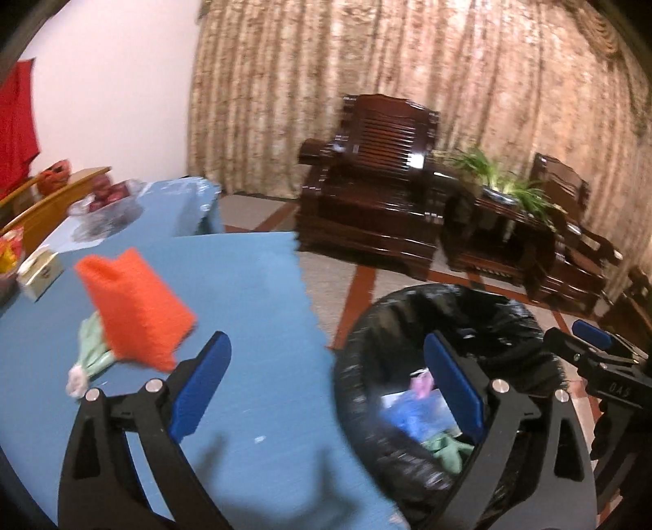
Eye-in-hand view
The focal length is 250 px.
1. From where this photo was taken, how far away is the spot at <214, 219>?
approx. 104cm
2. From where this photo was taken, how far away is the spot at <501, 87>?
approx. 120cm
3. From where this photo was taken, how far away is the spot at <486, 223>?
approx. 178cm
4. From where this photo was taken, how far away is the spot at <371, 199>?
approx. 130cm
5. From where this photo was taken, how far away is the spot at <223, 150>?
approx. 204cm
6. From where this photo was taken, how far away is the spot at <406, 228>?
approx. 123cm
